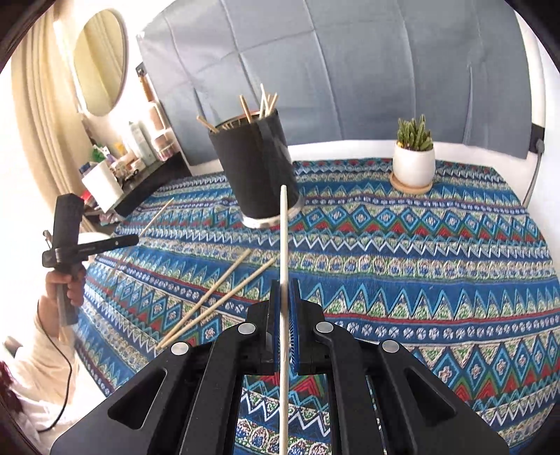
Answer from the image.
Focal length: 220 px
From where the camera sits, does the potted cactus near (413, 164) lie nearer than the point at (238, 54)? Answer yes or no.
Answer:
Yes.
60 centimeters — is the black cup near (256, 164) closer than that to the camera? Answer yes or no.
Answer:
Yes.
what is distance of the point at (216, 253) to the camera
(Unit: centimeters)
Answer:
Around 32.5 centimeters.
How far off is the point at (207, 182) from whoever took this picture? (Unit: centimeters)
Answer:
Roughly 56.1 centimeters.
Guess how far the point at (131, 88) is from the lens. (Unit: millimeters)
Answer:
Maybe 560 millimeters.
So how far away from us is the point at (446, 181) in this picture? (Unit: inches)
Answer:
About 11.9 inches from the camera.
